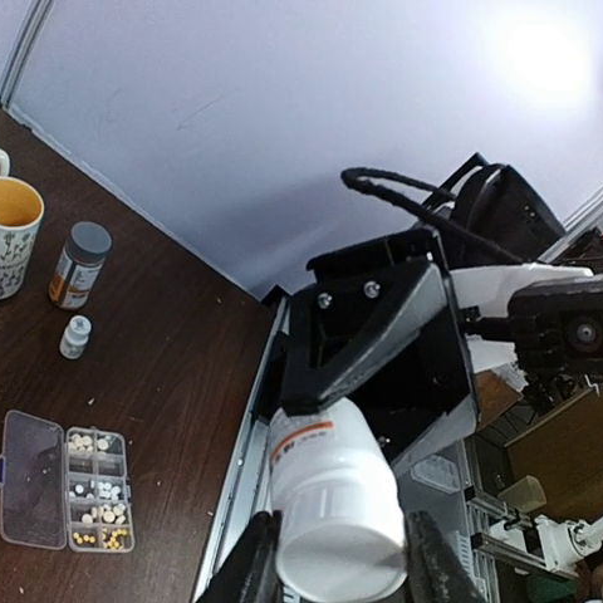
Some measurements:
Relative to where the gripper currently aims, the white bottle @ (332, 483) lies 0.2 cm to the left and 1.7 cm up.
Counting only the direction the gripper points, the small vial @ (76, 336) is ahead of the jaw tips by 29.3 cm.
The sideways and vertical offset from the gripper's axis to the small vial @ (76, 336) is 29.1 cm to the left and 10.2 cm down.
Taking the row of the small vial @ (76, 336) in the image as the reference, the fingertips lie below it.
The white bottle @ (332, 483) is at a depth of 8.8 cm.
